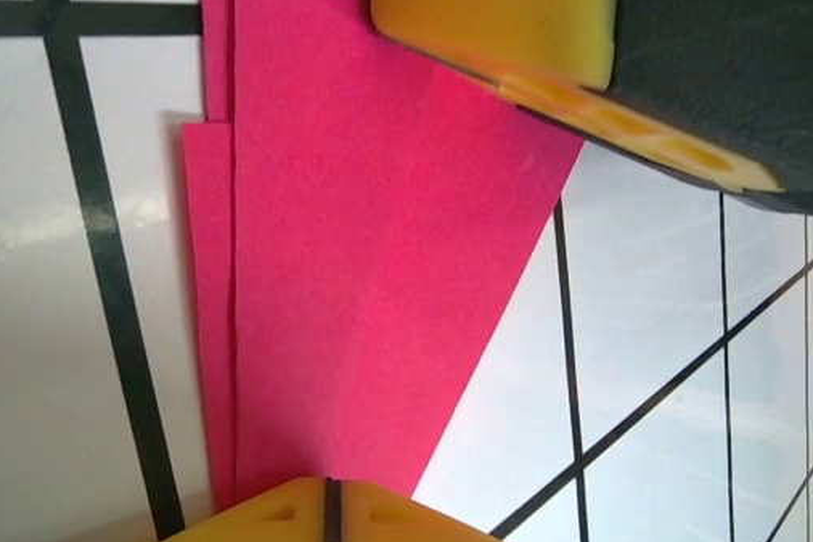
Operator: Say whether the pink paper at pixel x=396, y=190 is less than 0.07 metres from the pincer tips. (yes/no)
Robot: yes
